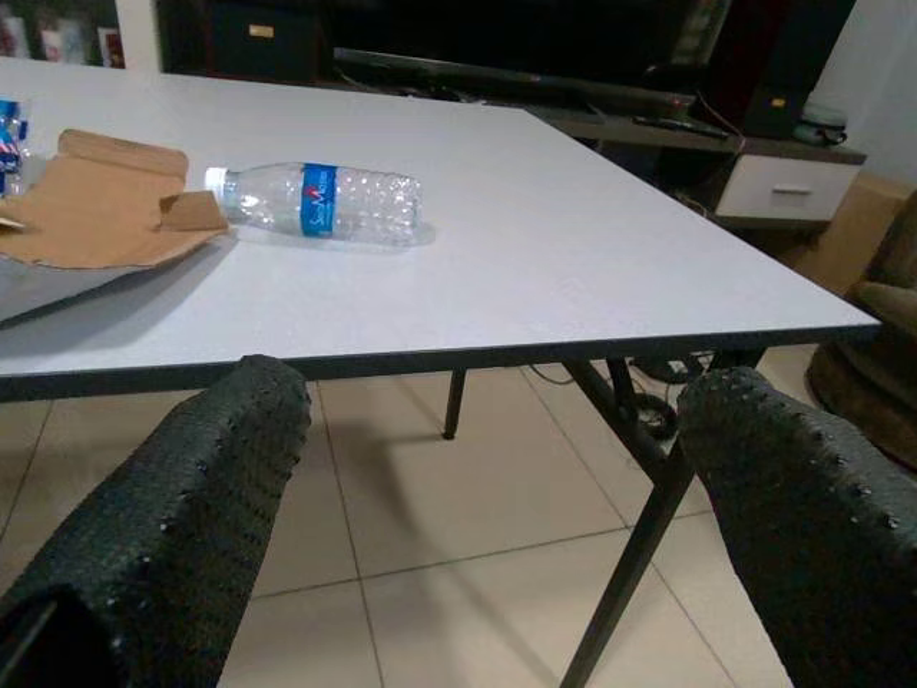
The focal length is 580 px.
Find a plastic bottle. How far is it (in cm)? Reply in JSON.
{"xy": [310, 199], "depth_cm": 41.3}
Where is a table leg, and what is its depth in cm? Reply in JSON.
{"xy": [456, 387], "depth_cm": 122.4}
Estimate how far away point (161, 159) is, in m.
0.44
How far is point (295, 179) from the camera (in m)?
0.42
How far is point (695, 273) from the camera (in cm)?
49.5
